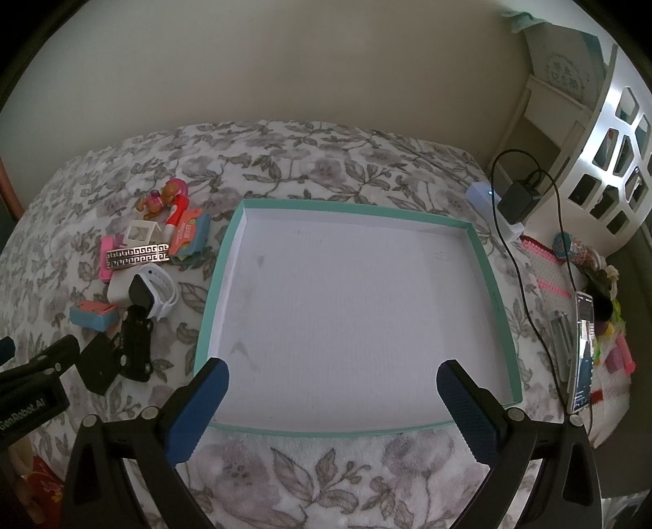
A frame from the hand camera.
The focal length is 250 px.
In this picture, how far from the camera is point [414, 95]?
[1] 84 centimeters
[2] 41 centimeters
2
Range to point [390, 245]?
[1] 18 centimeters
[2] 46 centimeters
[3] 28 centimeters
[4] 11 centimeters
3
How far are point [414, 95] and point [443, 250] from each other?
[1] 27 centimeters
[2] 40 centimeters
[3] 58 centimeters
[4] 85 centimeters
2
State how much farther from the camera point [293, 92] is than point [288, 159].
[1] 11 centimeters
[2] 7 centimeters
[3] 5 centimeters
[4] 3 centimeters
2
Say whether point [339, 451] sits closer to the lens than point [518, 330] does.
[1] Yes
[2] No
1
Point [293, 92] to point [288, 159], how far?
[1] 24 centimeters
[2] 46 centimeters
1
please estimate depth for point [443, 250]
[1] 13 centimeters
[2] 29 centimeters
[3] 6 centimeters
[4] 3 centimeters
2
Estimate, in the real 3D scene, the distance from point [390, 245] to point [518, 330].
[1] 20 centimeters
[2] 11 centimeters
1
